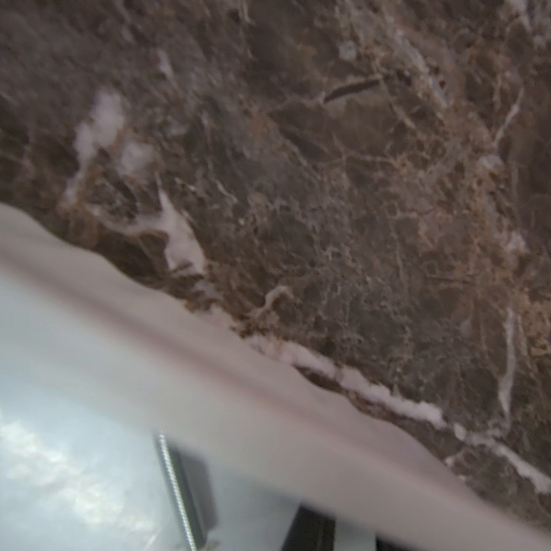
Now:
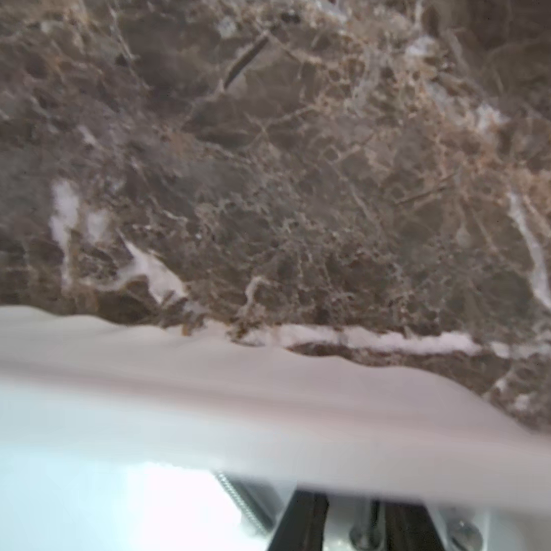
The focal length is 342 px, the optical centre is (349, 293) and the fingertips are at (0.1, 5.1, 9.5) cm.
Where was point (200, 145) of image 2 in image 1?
[280, 139]
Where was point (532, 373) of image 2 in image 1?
[475, 460]
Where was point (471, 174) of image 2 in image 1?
[489, 280]
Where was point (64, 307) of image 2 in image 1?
[54, 225]
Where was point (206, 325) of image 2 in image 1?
[212, 311]
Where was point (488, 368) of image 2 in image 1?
[445, 444]
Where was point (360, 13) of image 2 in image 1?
[458, 108]
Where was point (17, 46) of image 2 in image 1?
out of view
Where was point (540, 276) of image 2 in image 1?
[507, 383]
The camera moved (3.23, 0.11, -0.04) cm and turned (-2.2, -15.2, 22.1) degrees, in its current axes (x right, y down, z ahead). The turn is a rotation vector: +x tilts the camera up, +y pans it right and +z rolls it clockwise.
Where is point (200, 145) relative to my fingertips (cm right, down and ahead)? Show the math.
Match in image 1: (280, 139)
Lens distortion: small
Without the rotation = (280, 139) rotated by (2.2, 15.2, -22.1) degrees = (315, 149)
Shift in x = 315 - 200 = 115 px
Pixels from centre = 315 - 349 = -34 px
Depth = (focal length × move right - pixels from centre × move ahead) / shift = (342 × 3.23 - (-34) × (-0.04)) / 115 = (1104.66 - 1.36) / 115 = 1103.3 / 115 = 9.6 cm
Right of the camera ≈ -4.2 cm
Down from the camera ≈ -3.9 cm
From the fingertips = (right, down, depth) - fingertips = (-4.2, -3.9, 9.6) - (0.1, 5.1, 9.5) = (-4.3, -9.0, 0.1) cm
Between the fingers? no
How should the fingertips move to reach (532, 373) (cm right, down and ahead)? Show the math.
Match in image 1: (475, 460)
Lens distortion: small
Without the rotation = (475, 460) rotated by (2.2, 15.2, -22.1) degrees = (651, 384)
Shift in x = 651 - 532 = 119 px
Pixels from centre = 651 - 349 = 302 px
Depth = (focal length × move right - pixels from centre × move ahead) / shift = (342 × 3.23 - 302 × (-0.04)) / 119 = (1104.66 - (-12.08)) / 119 = 1116.74 / 119 = 9.4 cm
Right of the camera = (x - centre x) × depth / focal length = (532 - 349) × 9.4 / 342 = 5.0 cm
Down from the camera = (y - centre y) × depth / focal length = (373 - 293) × 9.4 / 342 = 2.2 cm
From the fingertips = (right, down, depth) - fingertips = (5.0, 2.2, 9.4) - (0.1, 5.1, 9.5) = (4.9, -2.9, -0.1) cm
Between the fingers? no
